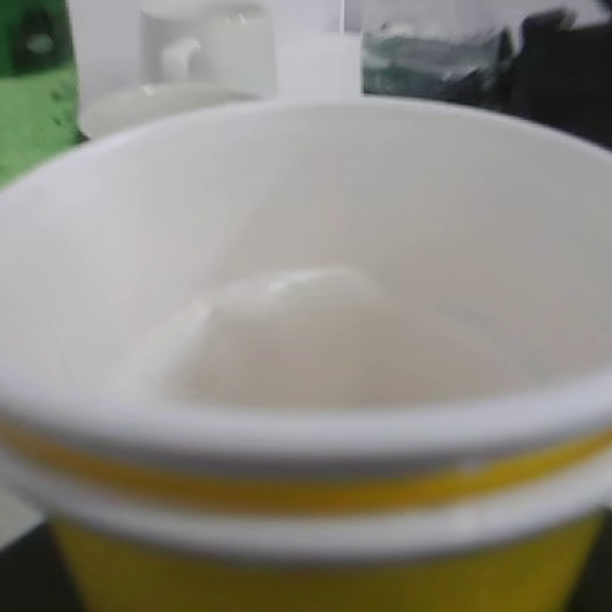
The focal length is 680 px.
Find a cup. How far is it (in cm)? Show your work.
Pixel: (198, 39)
Edges: (142, 37), (274, 50)
Size in pixels = √((274 − 142)² + (50 − 37)²) = 133 px
Real size ≈ 8.2 cm
Distance from the camera = focal length × real size ÷ size in pixels = 680 × 8.2 ÷ 133 = 41.9 cm
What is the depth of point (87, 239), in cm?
8.3
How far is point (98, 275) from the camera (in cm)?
8.5
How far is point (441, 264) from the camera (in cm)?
10.3
